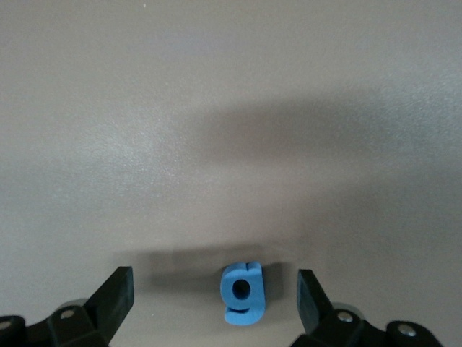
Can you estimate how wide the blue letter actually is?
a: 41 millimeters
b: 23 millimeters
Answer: b: 23 millimeters
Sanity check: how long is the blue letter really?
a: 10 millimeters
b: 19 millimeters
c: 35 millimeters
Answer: c: 35 millimeters
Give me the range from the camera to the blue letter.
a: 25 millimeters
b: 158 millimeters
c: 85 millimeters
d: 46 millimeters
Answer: b: 158 millimeters
